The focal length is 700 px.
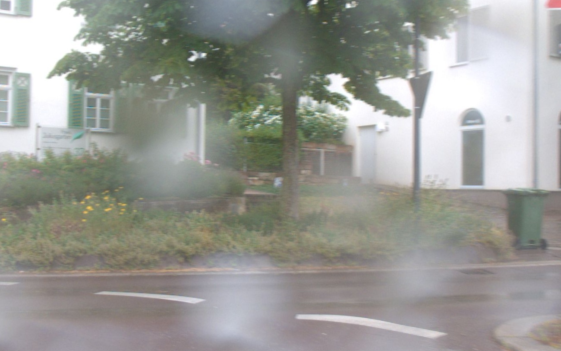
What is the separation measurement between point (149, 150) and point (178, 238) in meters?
7.99

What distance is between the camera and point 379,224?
39.4 feet

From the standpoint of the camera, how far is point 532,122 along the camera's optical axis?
2131cm

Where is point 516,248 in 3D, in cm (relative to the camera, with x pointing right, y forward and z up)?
(395, 1203, -116)

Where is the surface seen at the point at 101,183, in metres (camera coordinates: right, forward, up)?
(-4.00, 15.33, -0.17)

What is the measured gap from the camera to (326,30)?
12.6 meters

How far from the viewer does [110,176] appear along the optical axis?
15.3m

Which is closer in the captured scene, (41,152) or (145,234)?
(145,234)

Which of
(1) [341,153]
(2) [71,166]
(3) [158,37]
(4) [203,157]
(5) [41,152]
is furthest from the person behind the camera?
(1) [341,153]

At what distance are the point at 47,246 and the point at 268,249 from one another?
351 cm

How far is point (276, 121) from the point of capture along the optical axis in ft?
82.5

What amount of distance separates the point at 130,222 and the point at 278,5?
4.34 metres

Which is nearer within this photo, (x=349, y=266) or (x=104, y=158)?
(x=349, y=266)

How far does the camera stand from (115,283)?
32.5 ft

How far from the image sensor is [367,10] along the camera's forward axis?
1088 cm

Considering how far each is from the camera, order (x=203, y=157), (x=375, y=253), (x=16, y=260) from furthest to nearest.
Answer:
1. (x=203, y=157)
2. (x=375, y=253)
3. (x=16, y=260)

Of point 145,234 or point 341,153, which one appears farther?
point 341,153

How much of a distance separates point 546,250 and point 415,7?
4264mm

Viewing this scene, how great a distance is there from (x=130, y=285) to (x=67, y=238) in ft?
6.13

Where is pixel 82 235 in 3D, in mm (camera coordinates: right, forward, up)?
(-3295, 11419, -954)

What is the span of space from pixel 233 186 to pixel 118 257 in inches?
271

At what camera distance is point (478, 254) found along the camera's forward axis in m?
11.4

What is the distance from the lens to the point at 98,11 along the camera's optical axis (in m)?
13.0
